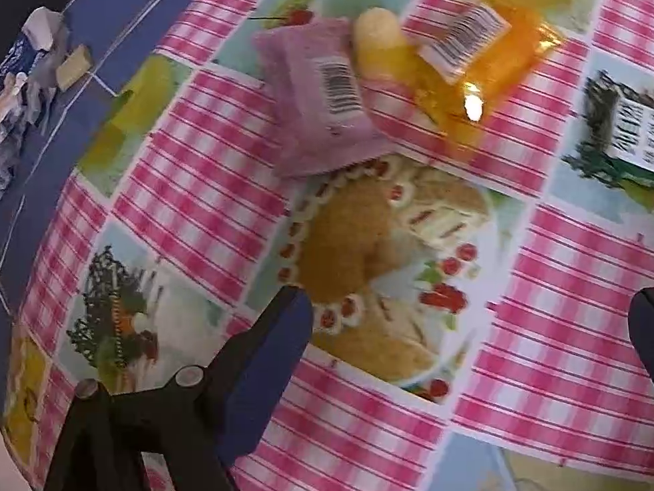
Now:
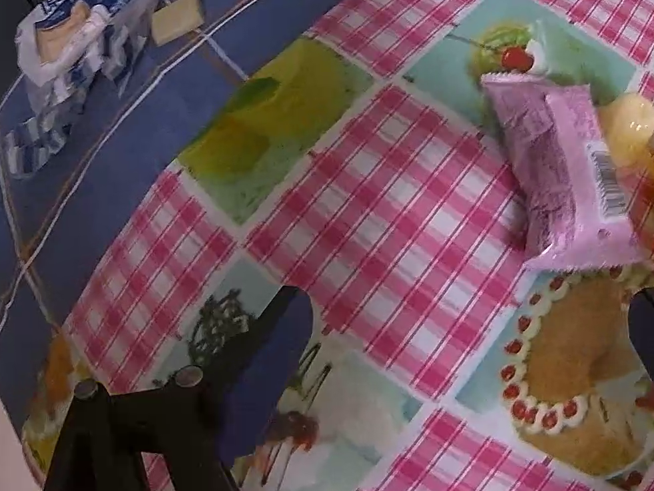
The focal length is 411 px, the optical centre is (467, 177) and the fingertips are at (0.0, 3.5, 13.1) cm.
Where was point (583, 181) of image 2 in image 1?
[308, 89]
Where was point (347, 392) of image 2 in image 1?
[173, 308]
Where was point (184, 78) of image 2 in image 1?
[79, 108]
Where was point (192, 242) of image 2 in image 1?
[83, 220]
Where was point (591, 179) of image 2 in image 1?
[316, 87]
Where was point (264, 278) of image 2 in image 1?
[124, 231]
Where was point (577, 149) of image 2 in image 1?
[303, 66]
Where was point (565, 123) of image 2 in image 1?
[295, 48]
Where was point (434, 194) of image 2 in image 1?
[226, 139]
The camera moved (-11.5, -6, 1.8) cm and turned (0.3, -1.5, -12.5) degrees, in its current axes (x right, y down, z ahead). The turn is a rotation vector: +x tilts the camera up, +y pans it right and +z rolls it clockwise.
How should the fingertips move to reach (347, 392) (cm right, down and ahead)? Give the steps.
In image 1: (173, 308)
Lens distortion: too large to triangulate
Depth ≈ 16.2 cm
Right of the camera ≈ -5.4 cm
Down from the camera ≈ 9.7 cm
From the fingertips = (right, down, depth) - fingertips = (-5.4, 9.7, 16.2) - (0.0, 3.5, 13.1) = (-5.4, 6.2, 3.1) cm
Between the fingers? no
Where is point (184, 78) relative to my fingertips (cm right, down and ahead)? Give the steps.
In image 1: (79, 108)
Lens distortion: too large to triangulate
Depth ≈ 21.1 cm
Right of the camera ≈ -18.1 cm
Down from the camera ≈ -6.4 cm
From the fingertips = (right, down, depth) - fingertips = (-18.1, -6.4, 21.1) - (0.0, 3.5, 13.1) = (-18.1, -9.9, 8.0) cm
Between the fingers? no
